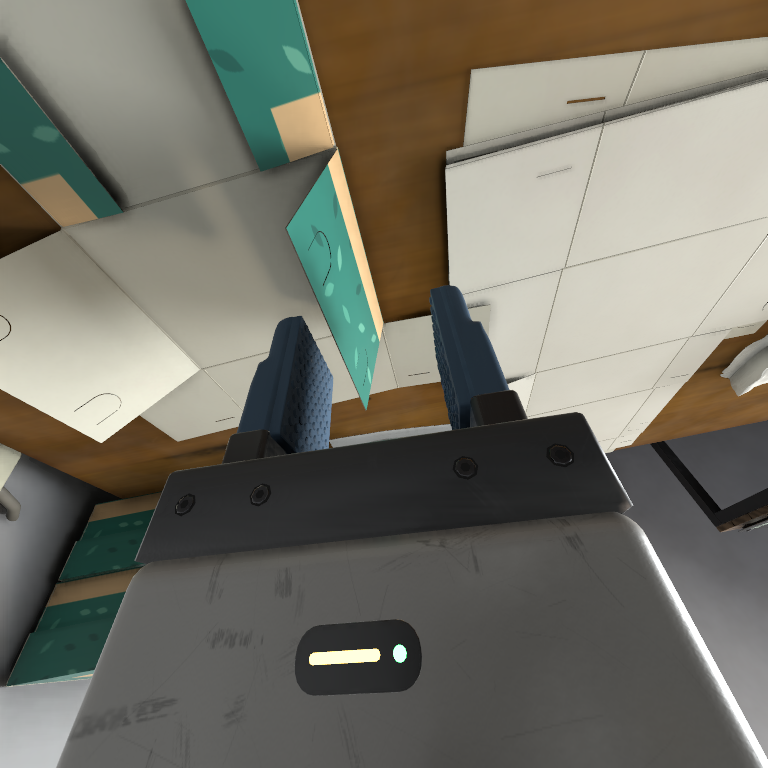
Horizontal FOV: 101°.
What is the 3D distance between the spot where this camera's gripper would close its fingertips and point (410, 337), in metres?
0.106

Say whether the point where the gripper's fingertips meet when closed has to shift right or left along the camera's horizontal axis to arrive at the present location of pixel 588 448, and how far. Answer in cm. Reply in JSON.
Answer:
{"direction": "right", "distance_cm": 4.2}

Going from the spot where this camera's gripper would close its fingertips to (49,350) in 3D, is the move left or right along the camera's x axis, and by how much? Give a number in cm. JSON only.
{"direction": "left", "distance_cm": 17.3}

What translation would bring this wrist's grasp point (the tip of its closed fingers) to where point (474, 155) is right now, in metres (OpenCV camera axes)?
(0.047, -0.092, 0.022)

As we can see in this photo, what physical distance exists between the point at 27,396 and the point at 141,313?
0.069 m

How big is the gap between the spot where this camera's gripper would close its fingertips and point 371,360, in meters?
0.059

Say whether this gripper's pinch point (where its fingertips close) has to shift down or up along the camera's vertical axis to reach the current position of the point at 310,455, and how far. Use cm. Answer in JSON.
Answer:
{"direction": "down", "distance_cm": 3.5}

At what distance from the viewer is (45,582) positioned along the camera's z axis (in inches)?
12.34

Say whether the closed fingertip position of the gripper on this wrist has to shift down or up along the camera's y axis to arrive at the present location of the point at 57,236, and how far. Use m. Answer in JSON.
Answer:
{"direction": "up", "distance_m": 0.052}

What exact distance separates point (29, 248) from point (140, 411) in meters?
0.105

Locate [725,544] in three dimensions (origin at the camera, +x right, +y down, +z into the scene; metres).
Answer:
(1.847, 0.868, 1.701)

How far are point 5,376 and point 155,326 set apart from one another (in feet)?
0.227

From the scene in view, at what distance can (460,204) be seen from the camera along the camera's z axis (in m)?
0.164

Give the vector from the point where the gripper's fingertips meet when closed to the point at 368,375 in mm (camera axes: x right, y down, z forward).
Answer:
(-5, 14, 52)

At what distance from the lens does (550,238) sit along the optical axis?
0.610ft

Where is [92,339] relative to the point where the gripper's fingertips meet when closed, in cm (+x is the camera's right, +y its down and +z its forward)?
(-16.1, -0.6, 4.7)

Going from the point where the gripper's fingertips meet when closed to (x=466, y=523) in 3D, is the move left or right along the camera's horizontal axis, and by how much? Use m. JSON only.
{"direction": "right", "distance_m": 0.018}

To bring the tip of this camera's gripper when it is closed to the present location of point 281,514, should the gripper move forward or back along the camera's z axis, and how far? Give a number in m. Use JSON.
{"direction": "back", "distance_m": 0.067}

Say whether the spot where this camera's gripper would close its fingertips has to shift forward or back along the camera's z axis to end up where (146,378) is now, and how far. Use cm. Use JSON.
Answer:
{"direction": "forward", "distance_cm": 7.6}

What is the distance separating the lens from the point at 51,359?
0.551 feet
